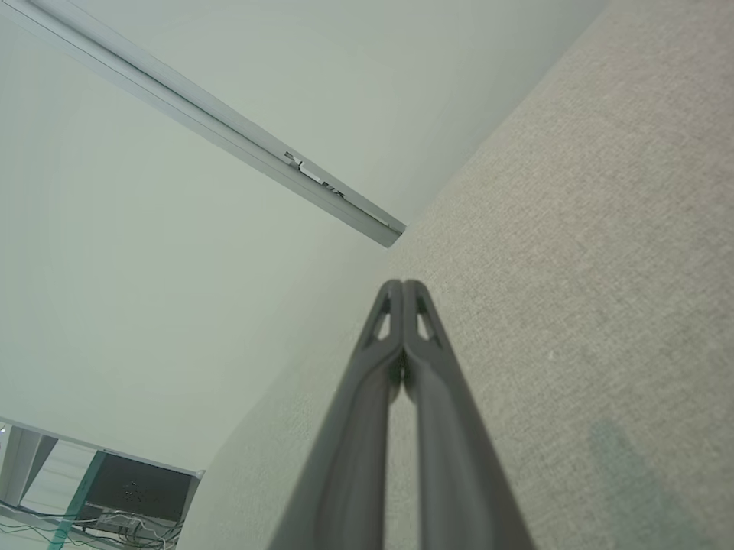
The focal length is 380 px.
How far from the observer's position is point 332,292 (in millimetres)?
830

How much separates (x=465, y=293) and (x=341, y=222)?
51.1cm

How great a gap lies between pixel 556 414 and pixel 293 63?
61.2cm

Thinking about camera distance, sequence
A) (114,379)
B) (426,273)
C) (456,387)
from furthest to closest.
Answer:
(114,379), (426,273), (456,387)

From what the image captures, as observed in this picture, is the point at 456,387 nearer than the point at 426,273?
Yes

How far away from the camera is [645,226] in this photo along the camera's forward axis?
0.163 m

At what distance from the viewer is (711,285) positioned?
12.8cm

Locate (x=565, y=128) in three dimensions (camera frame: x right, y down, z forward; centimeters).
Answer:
(14.1, -10.5, 25.3)

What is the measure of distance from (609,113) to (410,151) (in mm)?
461

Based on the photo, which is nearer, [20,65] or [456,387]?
[456,387]

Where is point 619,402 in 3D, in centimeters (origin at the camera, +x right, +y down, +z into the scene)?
(10.0, 5.1, 13.8)

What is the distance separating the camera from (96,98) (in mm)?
625

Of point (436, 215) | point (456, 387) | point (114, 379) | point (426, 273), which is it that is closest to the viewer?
point (456, 387)

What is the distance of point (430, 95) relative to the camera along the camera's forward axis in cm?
60.4

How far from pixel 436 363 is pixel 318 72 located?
62.6 cm

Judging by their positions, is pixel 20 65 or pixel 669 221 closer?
pixel 669 221

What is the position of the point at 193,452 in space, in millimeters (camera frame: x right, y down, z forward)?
(-514, 530, 1168)

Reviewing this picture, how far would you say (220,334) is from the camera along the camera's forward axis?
89.7 centimetres

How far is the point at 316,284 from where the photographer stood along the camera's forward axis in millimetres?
819

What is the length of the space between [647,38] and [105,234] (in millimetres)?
870

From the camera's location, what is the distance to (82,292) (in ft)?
2.743

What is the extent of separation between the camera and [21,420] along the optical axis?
1.070 m

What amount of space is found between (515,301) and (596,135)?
119 mm
